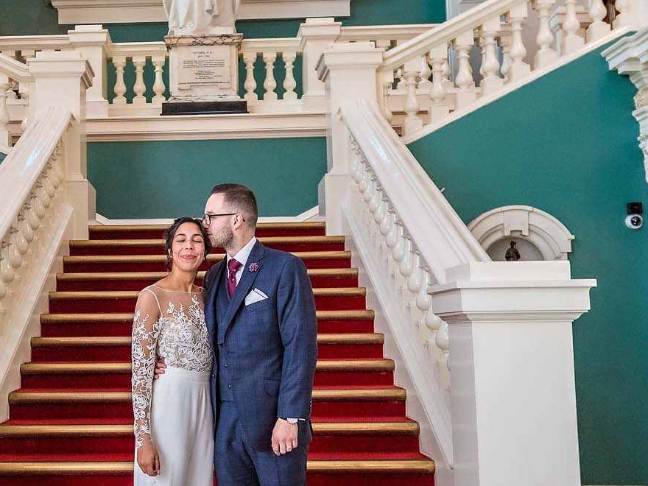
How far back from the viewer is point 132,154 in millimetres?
7691

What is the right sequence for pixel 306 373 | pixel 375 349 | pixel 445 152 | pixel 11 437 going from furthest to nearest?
1. pixel 445 152
2. pixel 375 349
3. pixel 11 437
4. pixel 306 373

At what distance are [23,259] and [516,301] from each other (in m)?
2.91

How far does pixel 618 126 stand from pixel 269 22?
5785 mm

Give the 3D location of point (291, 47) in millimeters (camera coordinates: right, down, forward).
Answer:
(-348, -1992, 8503)

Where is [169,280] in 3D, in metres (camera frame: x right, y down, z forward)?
(-0.56, 0.13, 2.93)

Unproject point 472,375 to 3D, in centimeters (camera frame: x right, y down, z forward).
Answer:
(55, 51, 329)

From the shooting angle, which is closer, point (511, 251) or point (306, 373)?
point (306, 373)

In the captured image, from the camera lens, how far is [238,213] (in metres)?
2.98

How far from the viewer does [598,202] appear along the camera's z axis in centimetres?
749

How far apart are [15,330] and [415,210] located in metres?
2.29

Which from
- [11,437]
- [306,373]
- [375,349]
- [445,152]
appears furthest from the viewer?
[445,152]

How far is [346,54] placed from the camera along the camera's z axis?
23.4 feet

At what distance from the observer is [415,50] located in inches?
289

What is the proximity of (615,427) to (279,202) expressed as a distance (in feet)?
11.3

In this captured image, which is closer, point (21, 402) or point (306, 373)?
point (306, 373)

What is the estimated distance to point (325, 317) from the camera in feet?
16.8

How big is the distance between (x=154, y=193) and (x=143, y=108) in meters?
0.93

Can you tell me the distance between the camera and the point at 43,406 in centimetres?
428

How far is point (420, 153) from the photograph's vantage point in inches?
283

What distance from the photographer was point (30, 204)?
4.94 m

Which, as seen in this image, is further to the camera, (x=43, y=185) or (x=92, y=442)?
(x=43, y=185)

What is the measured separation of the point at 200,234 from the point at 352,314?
7.76 ft
